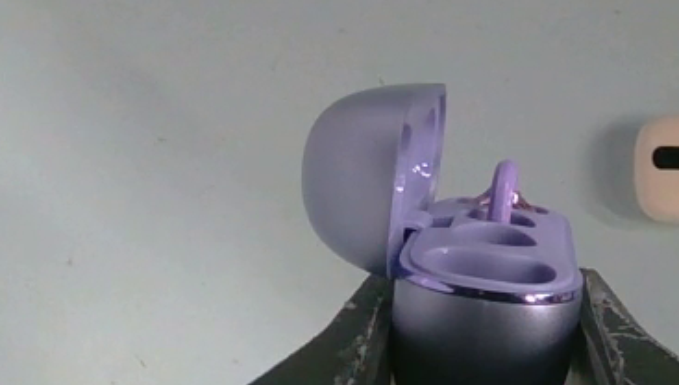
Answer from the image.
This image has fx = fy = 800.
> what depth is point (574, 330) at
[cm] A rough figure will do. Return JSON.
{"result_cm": 11}
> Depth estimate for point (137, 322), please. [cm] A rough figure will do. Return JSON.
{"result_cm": 41}
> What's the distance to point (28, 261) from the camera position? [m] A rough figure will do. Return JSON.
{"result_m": 0.44}
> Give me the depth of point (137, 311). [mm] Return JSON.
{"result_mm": 411}
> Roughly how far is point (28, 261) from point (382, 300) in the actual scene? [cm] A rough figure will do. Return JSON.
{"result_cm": 35}
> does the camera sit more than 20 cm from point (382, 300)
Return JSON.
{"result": false}
